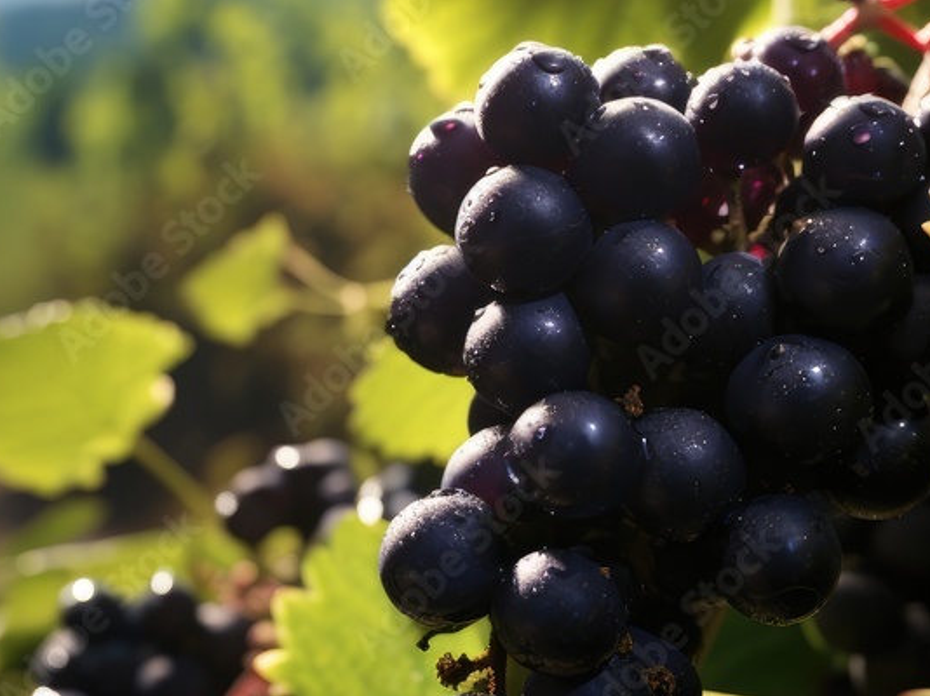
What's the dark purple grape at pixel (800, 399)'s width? 1.6 centimeters.
